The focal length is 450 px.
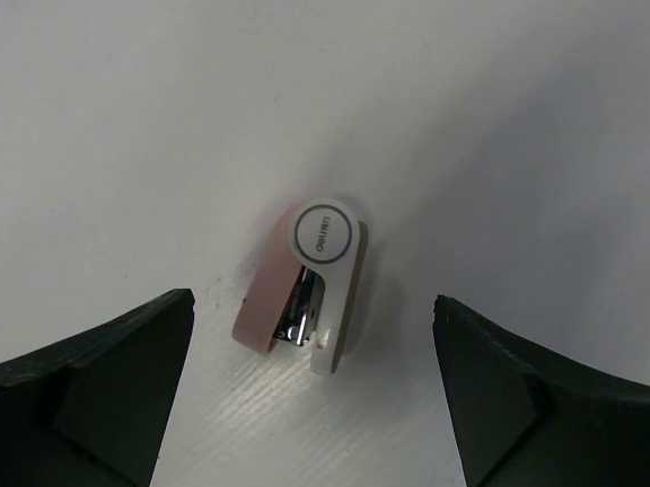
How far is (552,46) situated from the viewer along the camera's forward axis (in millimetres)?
166

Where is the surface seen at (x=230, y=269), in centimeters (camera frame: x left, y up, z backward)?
(4.0, -1.1, -19.0)

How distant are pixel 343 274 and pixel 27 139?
166mm

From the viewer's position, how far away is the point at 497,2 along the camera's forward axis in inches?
6.65

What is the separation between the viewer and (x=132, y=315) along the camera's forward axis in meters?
0.118

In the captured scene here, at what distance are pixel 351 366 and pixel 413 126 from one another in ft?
0.328

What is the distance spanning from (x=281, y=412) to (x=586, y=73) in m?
0.179

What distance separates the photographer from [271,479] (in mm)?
188

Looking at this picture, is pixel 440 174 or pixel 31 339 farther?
pixel 31 339

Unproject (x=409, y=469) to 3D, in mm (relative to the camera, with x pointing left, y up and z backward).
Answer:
(-34, -92, -177)

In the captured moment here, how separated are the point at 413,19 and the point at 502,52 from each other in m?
0.037

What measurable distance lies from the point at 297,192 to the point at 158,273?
0.072m

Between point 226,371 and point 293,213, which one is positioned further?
point 226,371

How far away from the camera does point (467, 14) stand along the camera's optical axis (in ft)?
0.561

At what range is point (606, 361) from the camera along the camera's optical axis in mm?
163

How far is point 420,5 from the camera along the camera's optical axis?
0.174 meters

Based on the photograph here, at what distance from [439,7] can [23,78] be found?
18.9 centimetres

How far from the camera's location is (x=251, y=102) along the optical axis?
18.7cm

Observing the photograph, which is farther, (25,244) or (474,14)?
(25,244)

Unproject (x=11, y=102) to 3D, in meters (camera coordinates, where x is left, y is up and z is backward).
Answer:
(0.147, 0.067, -0.209)

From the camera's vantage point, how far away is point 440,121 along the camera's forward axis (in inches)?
6.82
